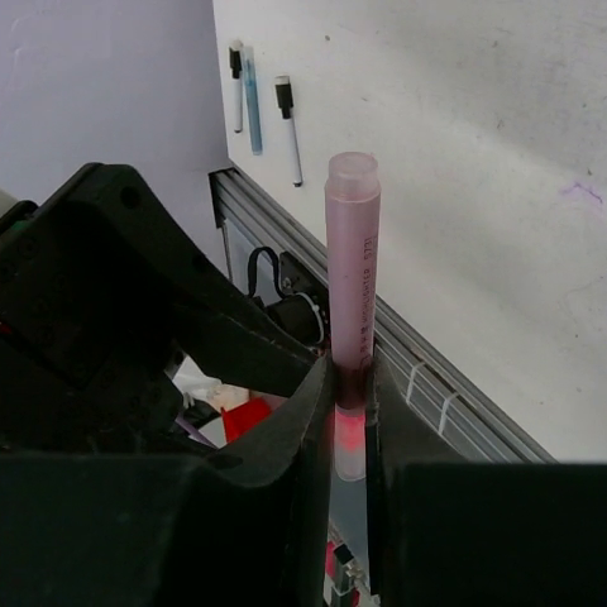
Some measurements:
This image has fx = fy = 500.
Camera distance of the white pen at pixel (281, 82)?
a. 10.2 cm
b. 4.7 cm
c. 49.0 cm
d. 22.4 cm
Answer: c.
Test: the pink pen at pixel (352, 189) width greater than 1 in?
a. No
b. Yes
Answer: a.
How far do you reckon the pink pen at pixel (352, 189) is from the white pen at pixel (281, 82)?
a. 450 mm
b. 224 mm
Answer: a.
